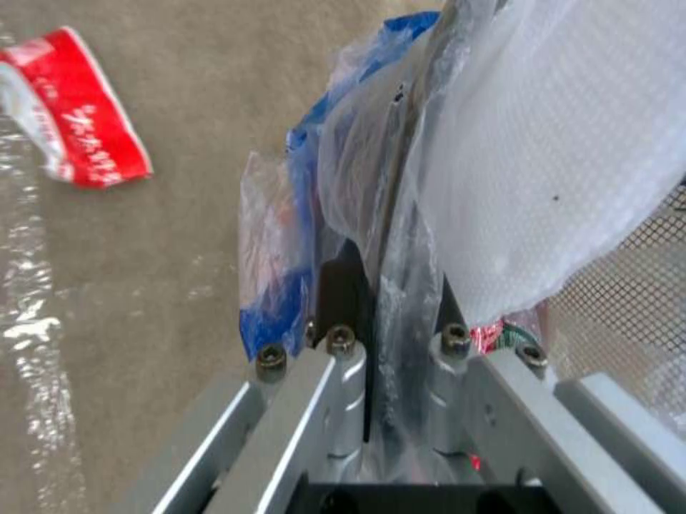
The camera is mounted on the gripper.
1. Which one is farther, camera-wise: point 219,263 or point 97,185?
point 219,263
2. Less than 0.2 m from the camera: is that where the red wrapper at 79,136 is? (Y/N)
N
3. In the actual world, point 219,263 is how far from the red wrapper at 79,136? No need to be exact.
around 0.19 m
